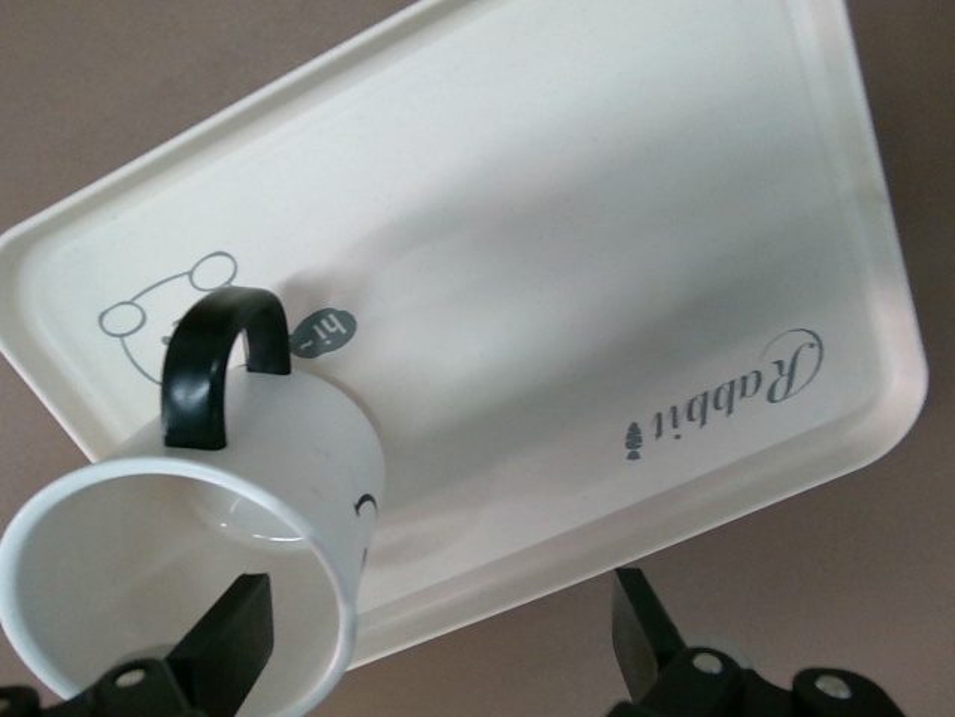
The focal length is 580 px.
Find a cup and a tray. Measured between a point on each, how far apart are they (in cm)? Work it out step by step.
Cup: pixel (299, 448), depth ≈ 17.2 cm
Tray: pixel (597, 224), depth ≈ 20.7 cm
Gap across the image ≈ 12.2 cm
Depth gap = 20.7 - 17.2 = 3.5 cm
Straight-line distance = √(gap across the image² + depth gap²) = √(12.2² + 3.5²) = 12.7 cm
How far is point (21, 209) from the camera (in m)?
0.204
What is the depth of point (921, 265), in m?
0.214
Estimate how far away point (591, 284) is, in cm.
21.4
